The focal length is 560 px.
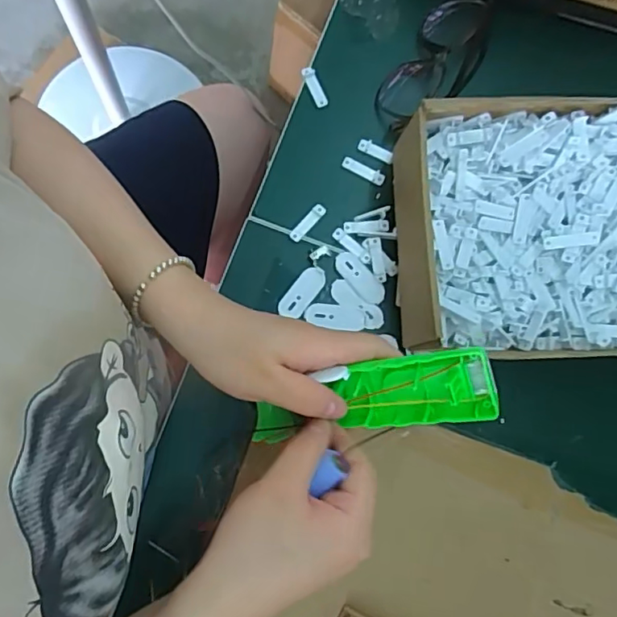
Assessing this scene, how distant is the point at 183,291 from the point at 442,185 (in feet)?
0.678

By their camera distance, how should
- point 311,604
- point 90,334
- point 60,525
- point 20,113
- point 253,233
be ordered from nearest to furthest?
1. point 60,525
2. point 90,334
3. point 20,113
4. point 311,604
5. point 253,233

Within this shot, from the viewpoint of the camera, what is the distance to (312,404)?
1.078 feet

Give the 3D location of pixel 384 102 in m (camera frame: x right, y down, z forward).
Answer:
(0.063, -0.175, 0.485)

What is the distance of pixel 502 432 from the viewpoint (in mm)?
450

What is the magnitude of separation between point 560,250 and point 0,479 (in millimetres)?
395

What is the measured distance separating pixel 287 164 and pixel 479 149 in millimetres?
154

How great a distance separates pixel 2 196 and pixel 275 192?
0.804 feet

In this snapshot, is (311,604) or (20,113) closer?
(20,113)

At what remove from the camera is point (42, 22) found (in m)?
1.235

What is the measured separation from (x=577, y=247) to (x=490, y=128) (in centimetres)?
10.8

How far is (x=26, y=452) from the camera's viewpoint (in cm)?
23.1

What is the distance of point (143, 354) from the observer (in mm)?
337

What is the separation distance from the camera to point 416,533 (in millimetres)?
431

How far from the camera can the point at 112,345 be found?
0.945 feet

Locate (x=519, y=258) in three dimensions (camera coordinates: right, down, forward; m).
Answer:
(0.158, -0.038, 0.440)

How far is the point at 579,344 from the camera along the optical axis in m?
0.419

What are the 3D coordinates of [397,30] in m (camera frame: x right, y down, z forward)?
(0.076, -0.245, 0.505)

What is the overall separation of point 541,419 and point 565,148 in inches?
8.11

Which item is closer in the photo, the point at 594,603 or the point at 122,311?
the point at 122,311

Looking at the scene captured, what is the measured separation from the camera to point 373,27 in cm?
50.0

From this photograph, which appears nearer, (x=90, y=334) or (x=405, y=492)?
(x=90, y=334)

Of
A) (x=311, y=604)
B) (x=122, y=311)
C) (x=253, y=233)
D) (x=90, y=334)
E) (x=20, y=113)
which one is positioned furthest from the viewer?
(x=253, y=233)
